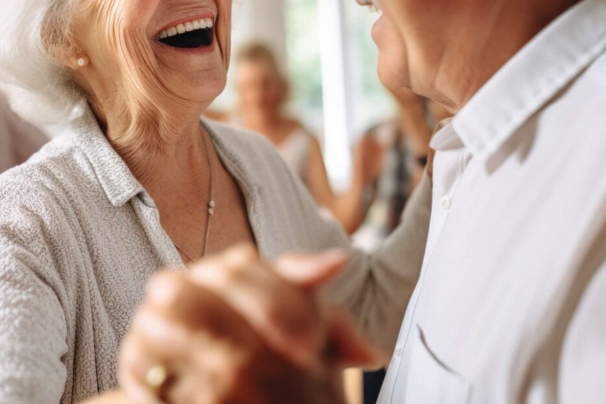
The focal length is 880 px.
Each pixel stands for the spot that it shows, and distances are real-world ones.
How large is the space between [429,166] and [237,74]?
10.0ft

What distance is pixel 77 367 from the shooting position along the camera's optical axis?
116cm

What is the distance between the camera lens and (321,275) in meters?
0.61

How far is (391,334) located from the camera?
5.07ft

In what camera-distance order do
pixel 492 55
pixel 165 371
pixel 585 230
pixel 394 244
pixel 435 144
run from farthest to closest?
pixel 394 244 > pixel 435 144 > pixel 492 55 > pixel 585 230 > pixel 165 371

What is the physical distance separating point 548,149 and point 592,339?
0.20 meters

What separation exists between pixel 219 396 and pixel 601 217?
0.37m

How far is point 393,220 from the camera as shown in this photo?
379 centimetres

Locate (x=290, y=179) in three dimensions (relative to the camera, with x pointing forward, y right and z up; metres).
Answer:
(1.65, -0.02, 0.04)

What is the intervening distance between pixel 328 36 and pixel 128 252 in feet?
27.3

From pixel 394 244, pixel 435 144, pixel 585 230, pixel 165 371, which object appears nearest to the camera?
pixel 165 371

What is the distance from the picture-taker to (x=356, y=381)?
5.63 m

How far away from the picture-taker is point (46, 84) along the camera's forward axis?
142 cm

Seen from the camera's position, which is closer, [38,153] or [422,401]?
[422,401]

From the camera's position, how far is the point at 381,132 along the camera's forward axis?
13.2 ft

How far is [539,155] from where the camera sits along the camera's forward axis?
0.88 meters

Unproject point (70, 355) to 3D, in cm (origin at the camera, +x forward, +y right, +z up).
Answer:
(115, -31, -20)

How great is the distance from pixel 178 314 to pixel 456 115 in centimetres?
46

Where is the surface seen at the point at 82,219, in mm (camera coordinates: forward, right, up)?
(1200, -306, -25)

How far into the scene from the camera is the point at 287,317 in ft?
1.94

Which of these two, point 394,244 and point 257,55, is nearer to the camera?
point 394,244

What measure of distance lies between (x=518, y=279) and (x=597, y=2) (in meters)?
0.29
